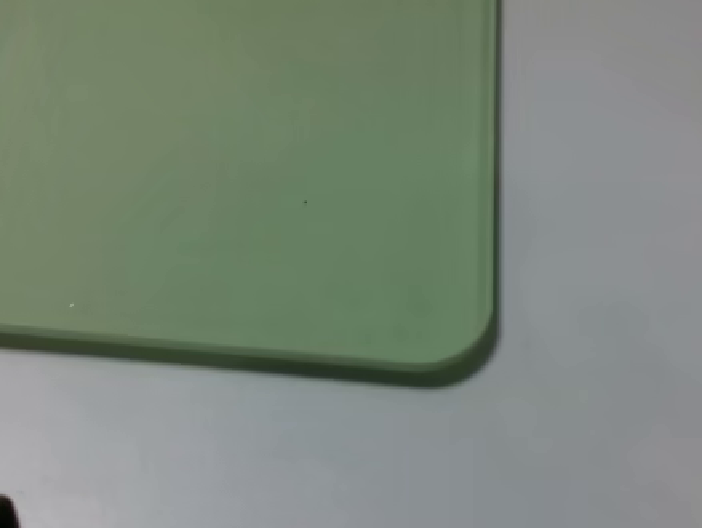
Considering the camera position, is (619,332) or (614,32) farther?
(614,32)

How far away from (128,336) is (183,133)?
0.108m

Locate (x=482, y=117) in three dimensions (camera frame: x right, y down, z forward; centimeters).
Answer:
(6.2, -6.9, 46.4)

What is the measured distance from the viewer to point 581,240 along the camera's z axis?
43.4 cm

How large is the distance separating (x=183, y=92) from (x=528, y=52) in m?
0.173

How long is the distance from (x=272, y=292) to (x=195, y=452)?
0.075 metres

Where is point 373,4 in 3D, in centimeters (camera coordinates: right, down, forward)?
(1.1, -13.2, 50.4)

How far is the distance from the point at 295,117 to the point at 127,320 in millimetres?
128

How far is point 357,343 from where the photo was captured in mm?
396

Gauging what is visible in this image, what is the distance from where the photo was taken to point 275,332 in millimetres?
398

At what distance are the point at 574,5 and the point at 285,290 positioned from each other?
0.232 meters

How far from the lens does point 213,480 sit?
0.367 meters

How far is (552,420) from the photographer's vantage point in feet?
1.265

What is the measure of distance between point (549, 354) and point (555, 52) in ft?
0.574

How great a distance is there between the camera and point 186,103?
464 millimetres

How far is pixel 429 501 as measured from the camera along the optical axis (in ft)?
1.198

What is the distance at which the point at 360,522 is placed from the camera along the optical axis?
1.180ft

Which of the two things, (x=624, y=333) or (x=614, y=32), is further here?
(x=614, y=32)

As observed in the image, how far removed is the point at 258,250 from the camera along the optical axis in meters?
0.420

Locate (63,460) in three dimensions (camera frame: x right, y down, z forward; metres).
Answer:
(-0.109, 0.074, 0.371)
